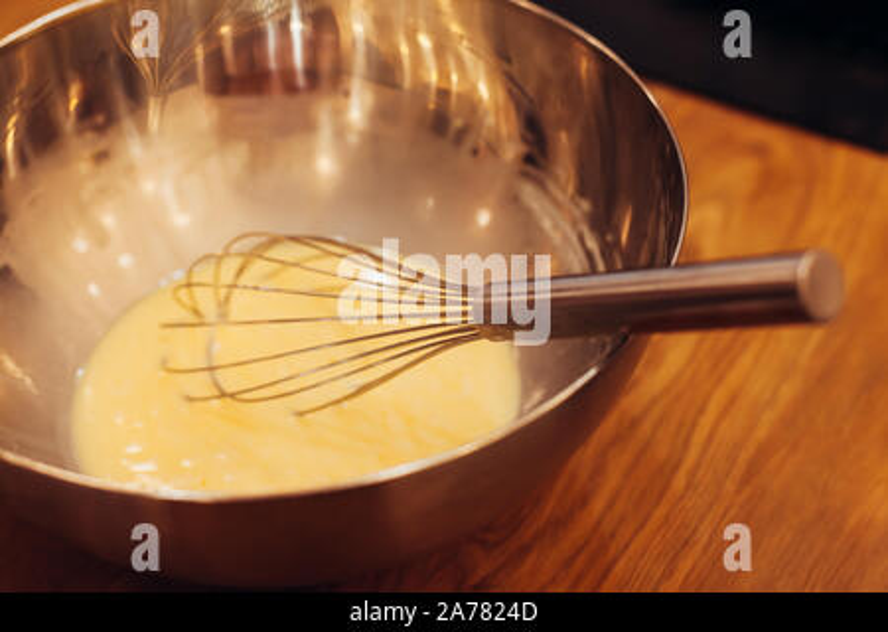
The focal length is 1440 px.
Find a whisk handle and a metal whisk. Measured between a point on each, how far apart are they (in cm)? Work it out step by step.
Whisk handle: at (699, 295), depth: about 46.4 cm
Metal whisk: at (441, 311), depth: about 59.9 cm
Gap in the image plane: about 8.4 cm
Depth gap = 59.9 - 46.4 = 13.5 cm
Straight-line distance = sqrt(gap in the image plane^2 + depth gap^2) = sqrt(8.4^2 + 13.5^2) = 15.9 cm
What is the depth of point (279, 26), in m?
0.66
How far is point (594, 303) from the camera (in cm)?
49.1
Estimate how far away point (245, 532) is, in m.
0.46
